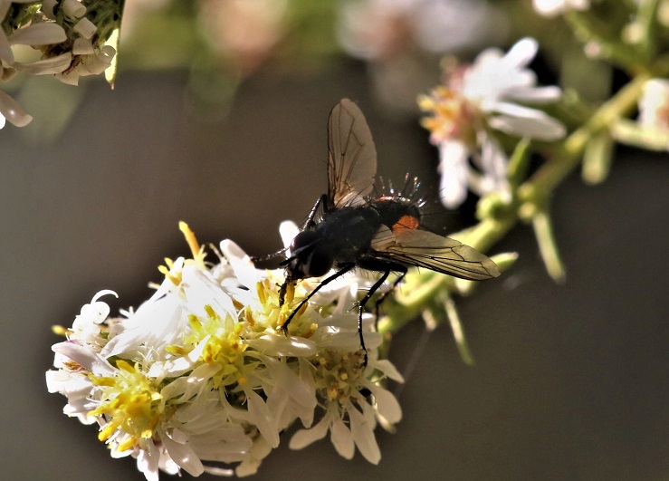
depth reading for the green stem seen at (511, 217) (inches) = 2.8
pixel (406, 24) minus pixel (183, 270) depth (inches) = 1.6
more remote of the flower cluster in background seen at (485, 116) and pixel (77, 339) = flower cluster in background seen at (485, 116)
